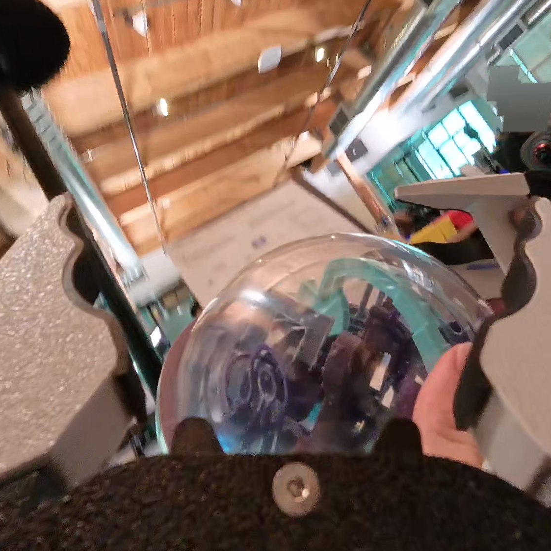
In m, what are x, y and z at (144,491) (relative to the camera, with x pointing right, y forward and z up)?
(-0.016, 0.056, -0.026)

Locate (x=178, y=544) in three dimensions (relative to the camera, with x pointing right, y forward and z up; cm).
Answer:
(-1.1, 5.1, -3.0)

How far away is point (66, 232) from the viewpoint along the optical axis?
0.11m

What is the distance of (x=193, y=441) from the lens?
6.4 centimetres

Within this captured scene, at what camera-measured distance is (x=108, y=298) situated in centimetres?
88.6

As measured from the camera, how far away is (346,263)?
0.18 m

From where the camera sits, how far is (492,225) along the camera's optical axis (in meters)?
0.18

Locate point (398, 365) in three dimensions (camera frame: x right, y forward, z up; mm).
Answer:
(48, 155, -32)

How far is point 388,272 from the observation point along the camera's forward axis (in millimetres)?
172

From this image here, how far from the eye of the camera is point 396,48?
14.015 ft

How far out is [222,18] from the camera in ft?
11.24

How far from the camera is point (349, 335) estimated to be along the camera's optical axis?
0.538ft
